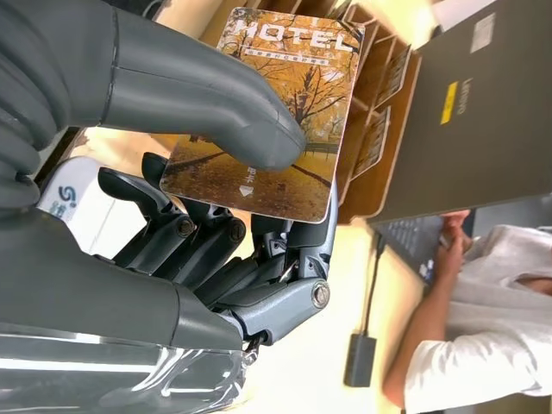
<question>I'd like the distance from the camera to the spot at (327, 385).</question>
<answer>46.6cm</answer>
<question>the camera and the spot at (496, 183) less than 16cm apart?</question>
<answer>No</answer>
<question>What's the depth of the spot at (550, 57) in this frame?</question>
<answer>40.3cm</answer>
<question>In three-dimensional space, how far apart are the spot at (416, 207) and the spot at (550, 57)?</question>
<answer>22.4cm</answer>
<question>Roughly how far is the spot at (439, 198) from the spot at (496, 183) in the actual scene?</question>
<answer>6.8cm</answer>
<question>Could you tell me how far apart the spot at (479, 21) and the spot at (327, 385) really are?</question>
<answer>56.4cm</answer>
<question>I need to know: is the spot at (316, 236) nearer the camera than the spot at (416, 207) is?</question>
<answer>Yes</answer>
